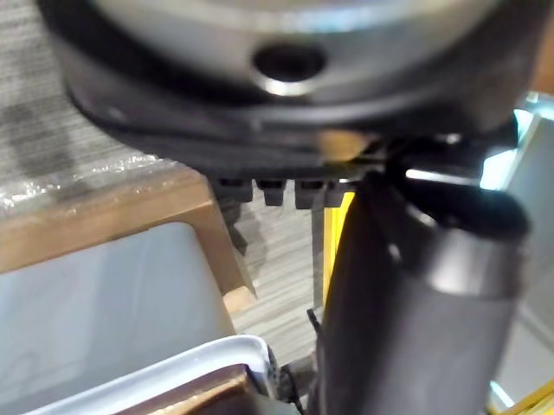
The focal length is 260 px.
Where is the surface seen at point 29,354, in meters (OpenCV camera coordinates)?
(-0.325, 0.165, 0.317)

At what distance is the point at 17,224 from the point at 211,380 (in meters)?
0.569

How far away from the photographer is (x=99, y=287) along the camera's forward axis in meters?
0.390

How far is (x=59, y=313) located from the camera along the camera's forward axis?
362mm

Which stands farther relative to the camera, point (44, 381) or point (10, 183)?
point (10, 183)

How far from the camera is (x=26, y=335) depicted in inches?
13.36

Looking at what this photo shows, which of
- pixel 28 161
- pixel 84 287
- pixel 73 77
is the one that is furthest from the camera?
pixel 28 161

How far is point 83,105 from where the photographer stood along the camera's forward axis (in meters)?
0.050

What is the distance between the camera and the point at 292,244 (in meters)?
1.083

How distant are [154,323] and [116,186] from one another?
15.67 inches

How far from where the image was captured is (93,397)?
26.4 cm

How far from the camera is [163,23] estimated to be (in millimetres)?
40

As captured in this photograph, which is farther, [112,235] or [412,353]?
[112,235]

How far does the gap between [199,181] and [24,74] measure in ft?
1.120

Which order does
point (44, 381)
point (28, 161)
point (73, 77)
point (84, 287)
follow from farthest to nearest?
point (28, 161)
point (84, 287)
point (44, 381)
point (73, 77)

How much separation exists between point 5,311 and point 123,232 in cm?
19.4

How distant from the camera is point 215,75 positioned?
0.045 m

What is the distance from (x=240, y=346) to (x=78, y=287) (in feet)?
0.935

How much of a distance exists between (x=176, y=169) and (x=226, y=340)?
440 millimetres

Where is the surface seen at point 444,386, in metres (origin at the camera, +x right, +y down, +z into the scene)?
(0.028, 0.030, 0.047)

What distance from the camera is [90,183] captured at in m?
0.586

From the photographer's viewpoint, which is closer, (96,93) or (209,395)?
(96,93)

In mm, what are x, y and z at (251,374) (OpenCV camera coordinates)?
(-48, 192, 326)
